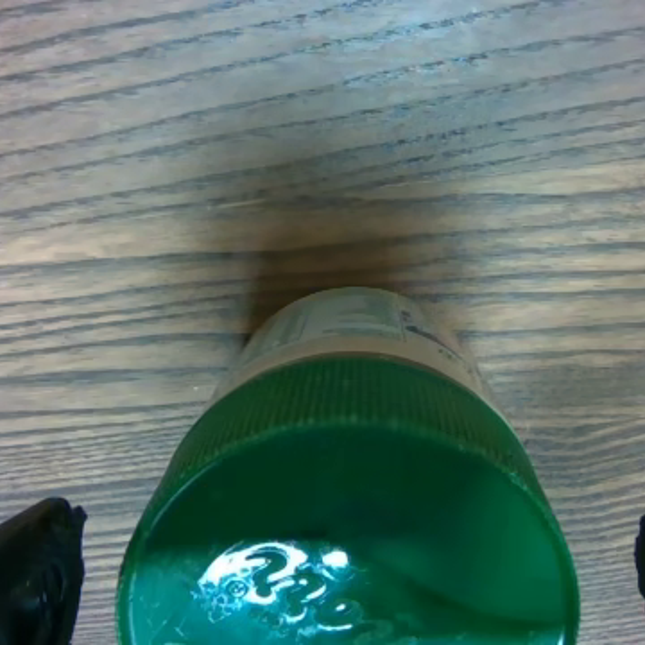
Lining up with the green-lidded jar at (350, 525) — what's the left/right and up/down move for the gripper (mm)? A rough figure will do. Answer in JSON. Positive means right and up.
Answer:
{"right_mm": -3, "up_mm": 14}
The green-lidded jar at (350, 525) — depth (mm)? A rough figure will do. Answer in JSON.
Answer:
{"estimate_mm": 78}
